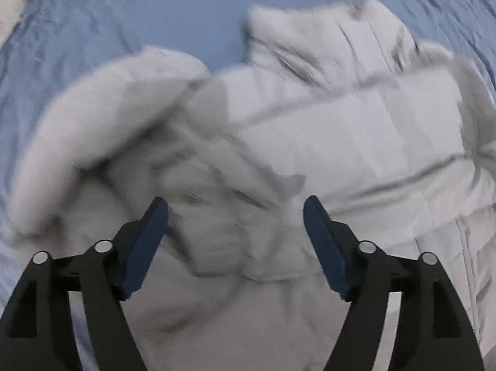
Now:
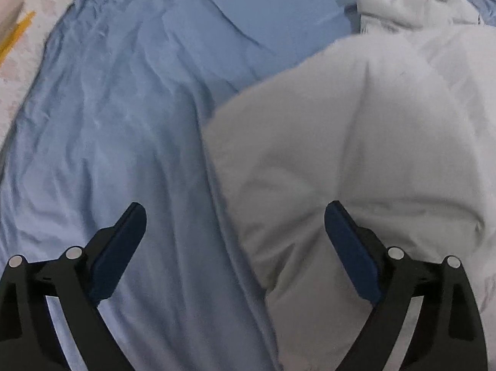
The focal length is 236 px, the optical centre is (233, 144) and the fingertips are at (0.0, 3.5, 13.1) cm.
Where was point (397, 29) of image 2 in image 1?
[282, 54]
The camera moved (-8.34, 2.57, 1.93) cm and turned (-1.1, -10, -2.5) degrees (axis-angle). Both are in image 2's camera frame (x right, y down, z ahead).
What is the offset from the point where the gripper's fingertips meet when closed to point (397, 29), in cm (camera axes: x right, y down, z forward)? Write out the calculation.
In image 1: (282, 54)
Lens distortion: too large to triangulate
Depth by eye ≈ 20.2 cm
Right of the camera ≈ 19.5 cm
Down from the camera ≈ -13.6 cm
From the fingertips = (right, down, depth) - fingertips = (19.5, -13.6, 20.2) - (0.0, 3.5, 13.1) = (19.5, -17.1, 7.1) cm
Between the fingers? no
